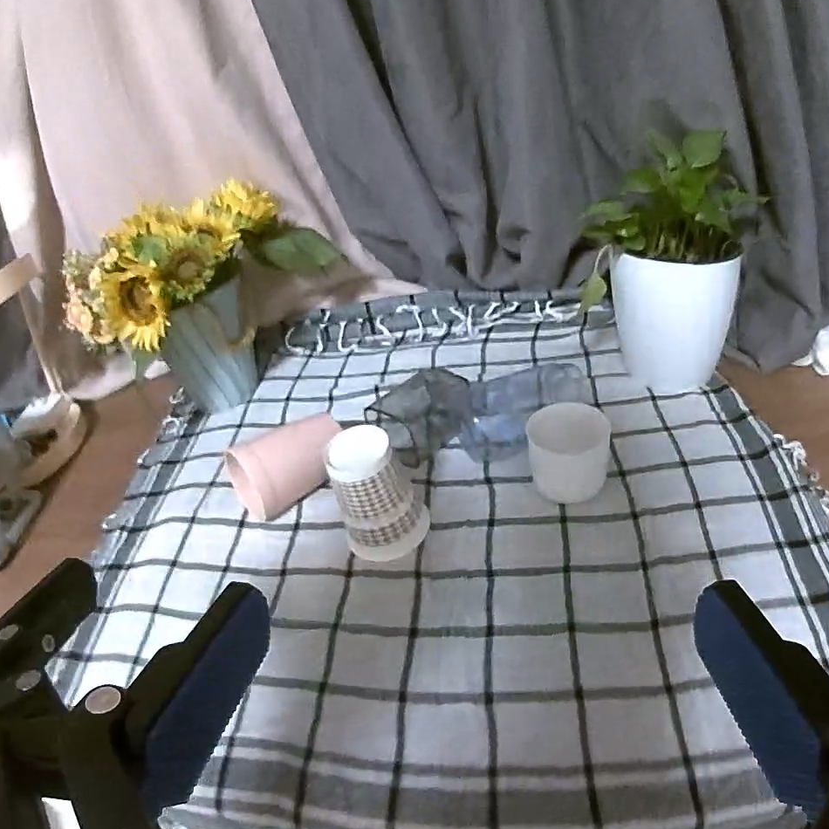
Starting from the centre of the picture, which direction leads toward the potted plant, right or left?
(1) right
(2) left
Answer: 1
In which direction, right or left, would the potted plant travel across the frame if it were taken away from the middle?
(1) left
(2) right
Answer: 2
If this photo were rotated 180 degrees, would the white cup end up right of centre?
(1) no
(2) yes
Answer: 1
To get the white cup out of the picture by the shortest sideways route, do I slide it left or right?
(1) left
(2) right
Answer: 2
